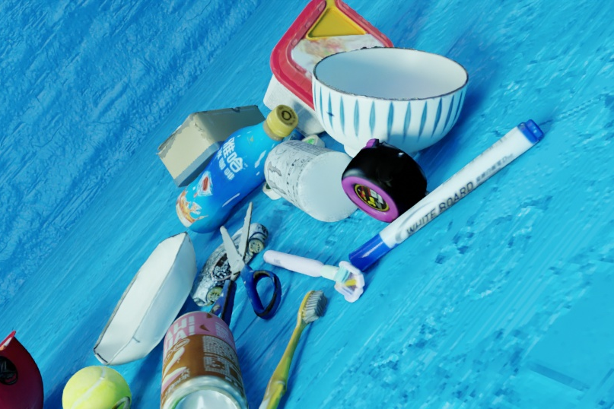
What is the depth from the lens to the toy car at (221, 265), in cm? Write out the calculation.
Edge pixels: (261, 224), (192, 300)
Actual size across the view: about 10.4 cm
Size in the image = sqrt((261 - 192)^2 + (300 - 224)^2) = 103 px
Focal length: about 700 px
Distance = focal length * actual size / size in the image = 700 * 10.4 / 103 = 70.7 cm
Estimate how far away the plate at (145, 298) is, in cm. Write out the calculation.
Edge pixels: (187, 233), (108, 365)
Actual size across the view: about 17.3 cm
Size in the image = sqrt((187 - 108)^2 + (365 - 233)^2) = 154 px
Distance = focal length * actual size / size in the image = 700 * 17.3 / 154 = 78.6 cm
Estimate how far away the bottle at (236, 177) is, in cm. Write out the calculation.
Edge pixels: (289, 106), (187, 228)
Actual size across the view: about 18.3 cm
Size in the image = sqrt((289 - 187)^2 + (228 - 106)^2) = 159 px
Distance = focal length * actual size / size in the image = 700 * 18.3 / 159 = 80.6 cm
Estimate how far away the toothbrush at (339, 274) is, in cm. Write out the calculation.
Edge pixels: (266, 250), (361, 295)
Actual size across the view: about 8.3 cm
Size in the image = sqrt((361 - 266)^2 + (295 - 250)^2) = 105 px
Distance = focal length * actual size / size in the image = 700 * 8.3 / 105 = 55.3 cm
